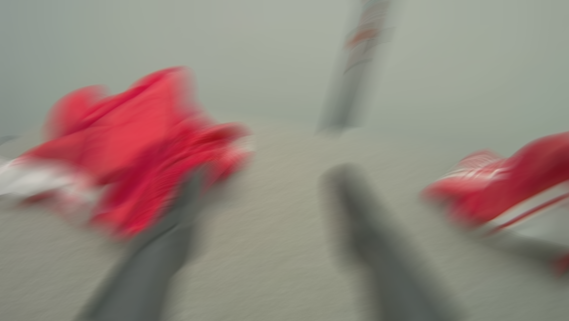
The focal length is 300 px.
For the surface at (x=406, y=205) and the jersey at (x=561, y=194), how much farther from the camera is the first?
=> 6.9 cm
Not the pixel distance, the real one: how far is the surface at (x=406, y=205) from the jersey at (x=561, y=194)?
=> 12.8 cm
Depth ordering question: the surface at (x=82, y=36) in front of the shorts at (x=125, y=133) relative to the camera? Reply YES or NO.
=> NO
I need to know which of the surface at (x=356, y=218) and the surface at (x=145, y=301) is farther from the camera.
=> the surface at (x=356, y=218)
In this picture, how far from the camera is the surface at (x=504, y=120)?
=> 85.3 cm
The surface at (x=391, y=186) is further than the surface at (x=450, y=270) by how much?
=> 9.3 cm
